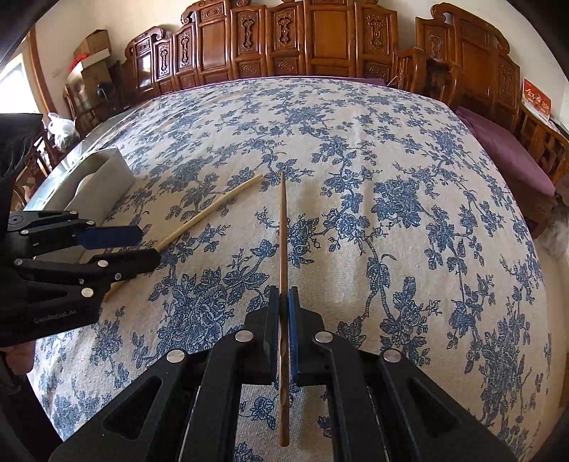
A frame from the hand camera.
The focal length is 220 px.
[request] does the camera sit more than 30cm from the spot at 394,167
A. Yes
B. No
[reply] B. No
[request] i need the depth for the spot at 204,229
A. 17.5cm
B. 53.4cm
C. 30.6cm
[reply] A. 17.5cm
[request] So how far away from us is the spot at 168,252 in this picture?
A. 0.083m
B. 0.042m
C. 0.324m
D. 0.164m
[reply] D. 0.164m
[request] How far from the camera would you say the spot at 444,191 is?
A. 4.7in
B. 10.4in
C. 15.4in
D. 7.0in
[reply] D. 7.0in
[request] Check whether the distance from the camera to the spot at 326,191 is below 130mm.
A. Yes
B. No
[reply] B. No
